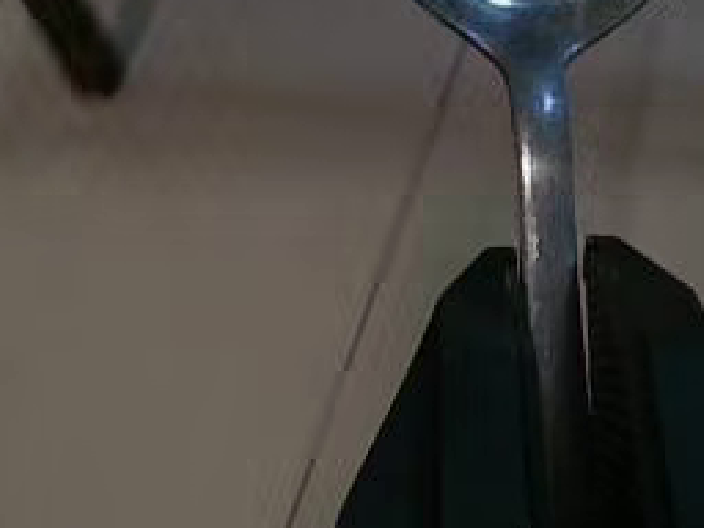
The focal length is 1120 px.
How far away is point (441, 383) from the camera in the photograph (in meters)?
0.085

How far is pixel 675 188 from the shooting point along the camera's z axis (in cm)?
91.9

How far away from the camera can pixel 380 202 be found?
0.978 meters

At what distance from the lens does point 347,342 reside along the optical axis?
0.907 meters

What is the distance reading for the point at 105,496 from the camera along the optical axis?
898mm

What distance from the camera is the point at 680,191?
3.006 ft

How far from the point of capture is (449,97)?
3.373 feet

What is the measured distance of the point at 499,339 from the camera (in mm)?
89

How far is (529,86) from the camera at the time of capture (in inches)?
4.75
